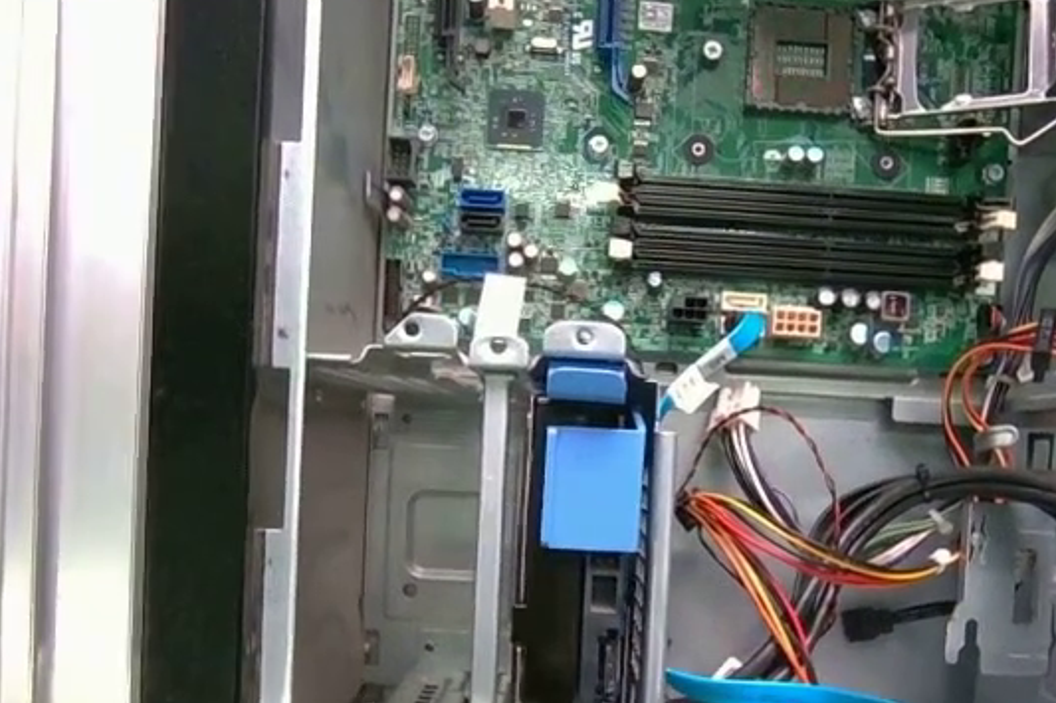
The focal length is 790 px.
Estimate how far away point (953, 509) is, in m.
0.304
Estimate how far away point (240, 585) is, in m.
0.151
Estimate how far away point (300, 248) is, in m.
0.156
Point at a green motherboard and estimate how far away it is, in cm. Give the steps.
Pixel: (708, 88)
Opposite edges: (389, 147), (1006, 173)
Apparent size = √((1006 − 389)² + (173 − 147)²) = 618 px
True size ≈ 24.5 cm
Depth = focal length × true size ÷ apparent size = 790 × 24.5 ÷ 618 = 31.3 cm
